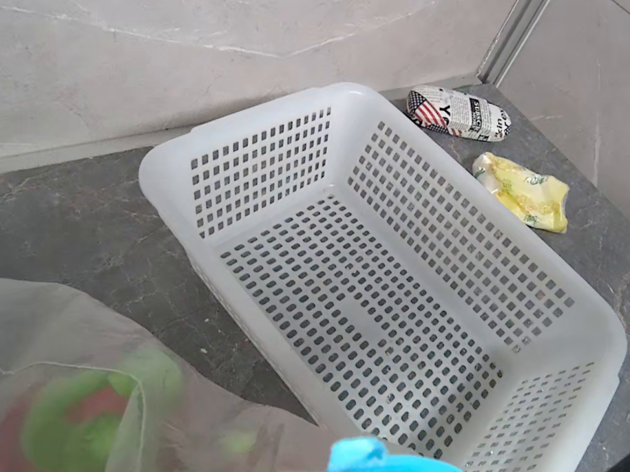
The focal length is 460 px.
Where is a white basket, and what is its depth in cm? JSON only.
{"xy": [434, 333], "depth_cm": 45.0}
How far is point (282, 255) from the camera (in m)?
0.445
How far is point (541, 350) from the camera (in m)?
0.431
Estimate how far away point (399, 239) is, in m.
0.497
